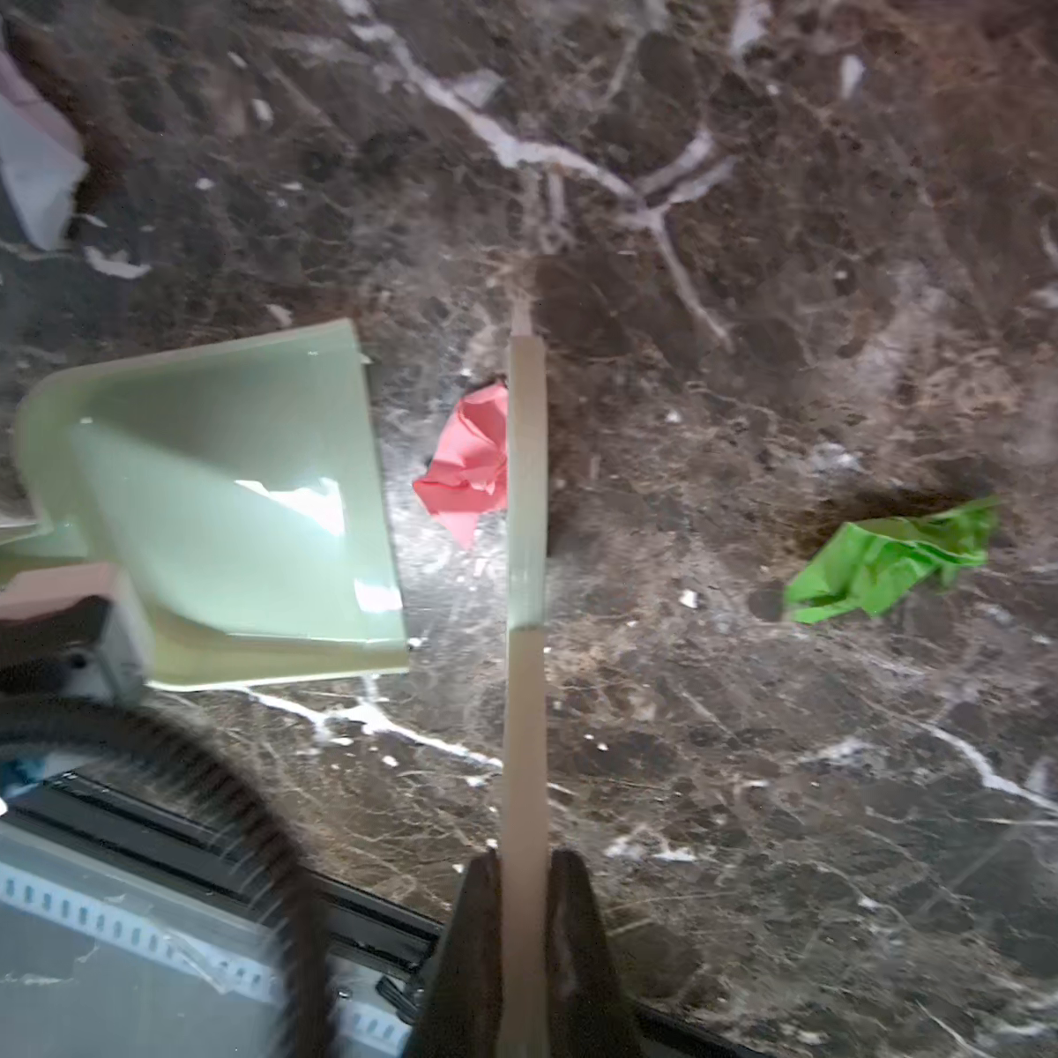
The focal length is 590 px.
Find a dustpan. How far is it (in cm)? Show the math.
Position in the image: (197, 460)
Edge pixels: (137, 358), (188, 687)
Apparent size = sqrt((188 - 137)**2 + (687 - 358)**2) = 333 px
Actual size ~ 13.6 cm
Distance from the camera = focal length * actual size / apparent size = 590 * 13.6 / 333 = 24.1 cm
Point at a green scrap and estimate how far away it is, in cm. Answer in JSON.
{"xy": [878, 556], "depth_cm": 20.4}
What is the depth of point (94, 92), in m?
0.182
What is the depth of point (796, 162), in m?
0.171
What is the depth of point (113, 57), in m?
0.178
